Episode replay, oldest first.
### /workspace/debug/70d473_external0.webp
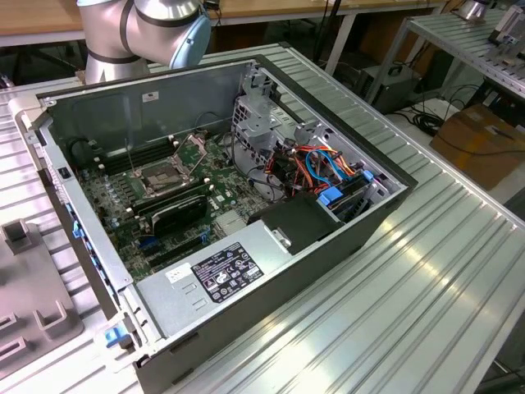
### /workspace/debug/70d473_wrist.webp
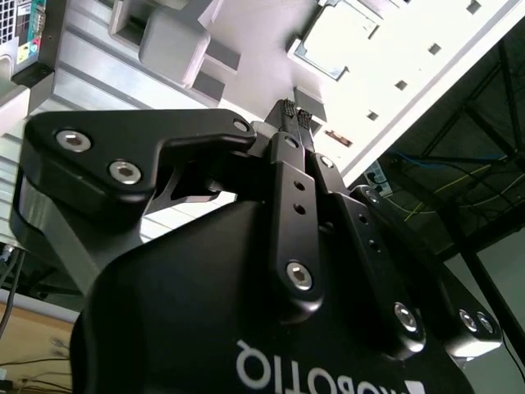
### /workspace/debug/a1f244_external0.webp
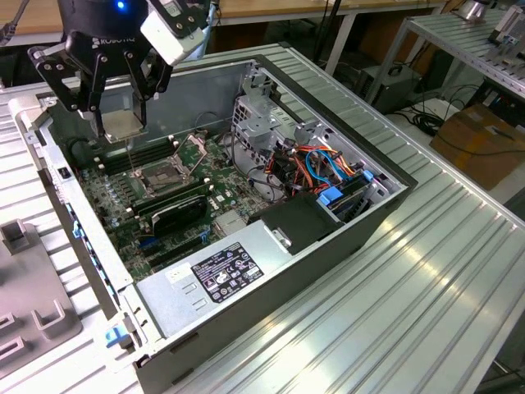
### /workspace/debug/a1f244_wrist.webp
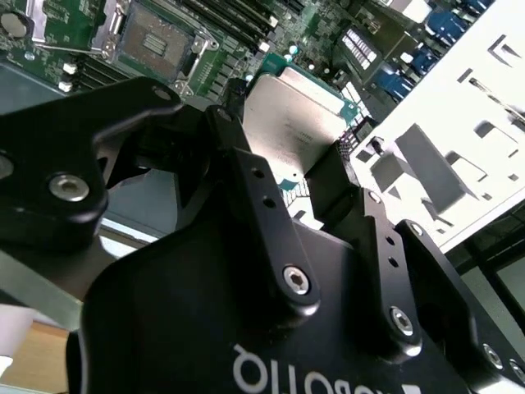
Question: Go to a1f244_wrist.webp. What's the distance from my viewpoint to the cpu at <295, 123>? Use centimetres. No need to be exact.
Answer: 14 cm

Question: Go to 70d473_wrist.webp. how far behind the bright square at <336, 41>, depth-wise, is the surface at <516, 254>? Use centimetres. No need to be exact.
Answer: 83 cm

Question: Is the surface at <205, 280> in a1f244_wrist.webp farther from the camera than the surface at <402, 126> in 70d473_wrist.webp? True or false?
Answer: False

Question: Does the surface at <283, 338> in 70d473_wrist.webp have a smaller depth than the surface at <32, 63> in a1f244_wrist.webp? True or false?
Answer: True

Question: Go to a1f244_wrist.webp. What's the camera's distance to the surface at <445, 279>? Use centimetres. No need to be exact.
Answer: 11 cm

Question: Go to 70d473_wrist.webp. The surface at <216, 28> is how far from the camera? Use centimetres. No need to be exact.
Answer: 28 cm

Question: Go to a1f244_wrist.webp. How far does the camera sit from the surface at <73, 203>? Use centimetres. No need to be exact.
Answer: 6 cm

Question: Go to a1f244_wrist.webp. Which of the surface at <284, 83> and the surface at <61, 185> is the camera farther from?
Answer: The surface at <284, 83>

